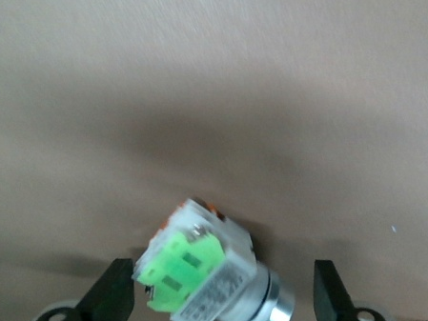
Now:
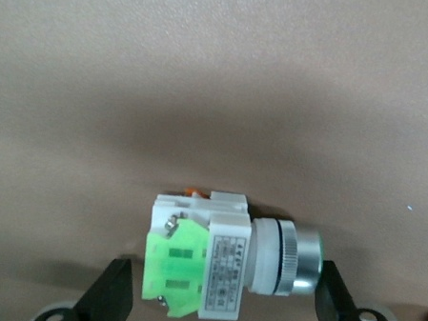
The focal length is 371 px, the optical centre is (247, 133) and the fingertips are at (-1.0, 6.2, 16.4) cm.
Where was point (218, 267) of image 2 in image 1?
[213, 286]
